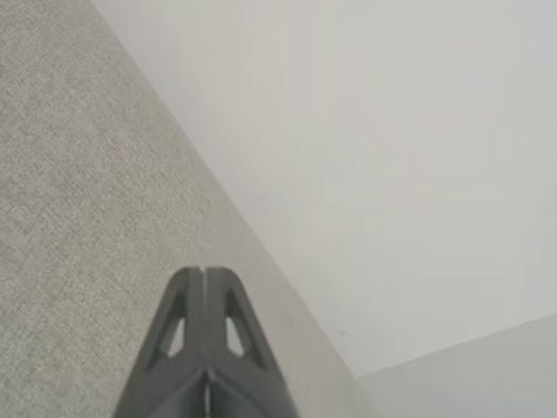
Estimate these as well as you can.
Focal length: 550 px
* **pixel (107, 201) depth value:** 27.5 cm
* **pixel (92, 251) observed depth:** 24.4 cm
* **pixel (492, 347)-pixel (115, 55) closer to camera:** Pixel (115, 55)
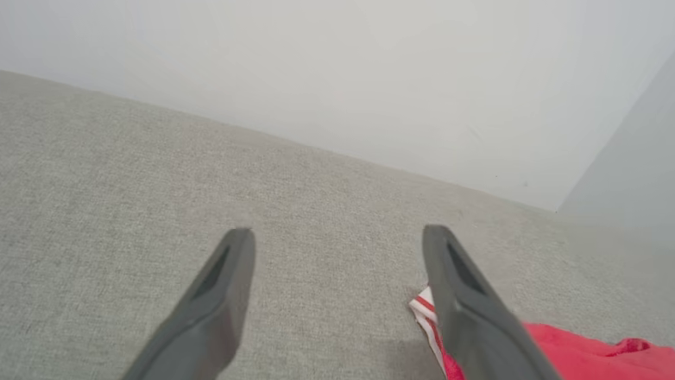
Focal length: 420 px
* **pixel (631, 272) depth value:** 44.8 cm
* **pixel (331, 118) observed depth:** 67.2 cm
* **pixel (186, 74)-pixel (229, 218) closer to camera:** Pixel (229, 218)
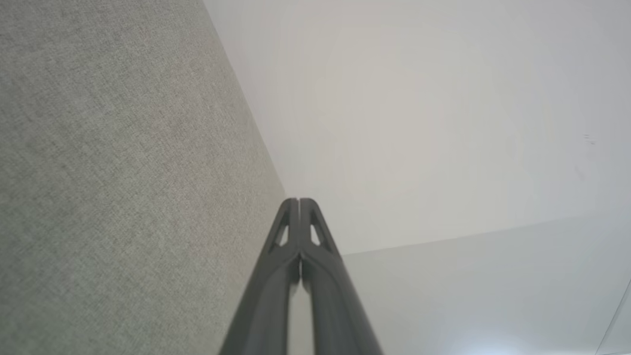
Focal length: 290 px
* **pixel (145, 54) depth value:** 20.8 cm
* **pixel (51, 284) observed depth:** 12.1 cm
* **pixel (150, 313)-pixel (227, 115) closer to camera:** Pixel (150, 313)
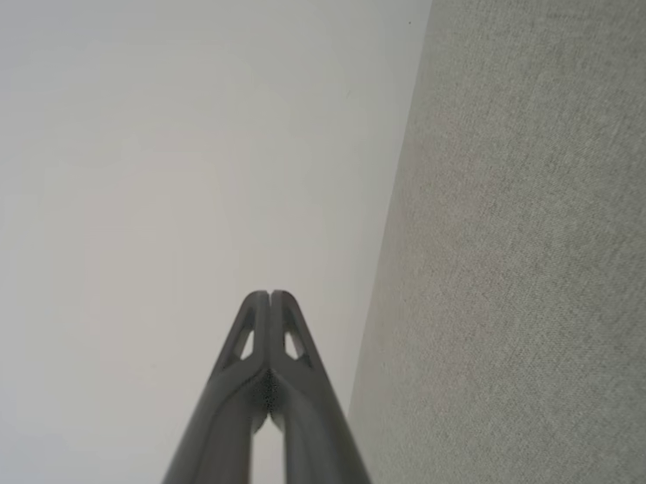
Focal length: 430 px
* **pixel (633, 17) depth value:** 15.2 cm
* **pixel (429, 173) observed depth:** 29.1 cm
* **pixel (81, 188)-pixel (607, 344) closer to camera:** Pixel (607, 344)
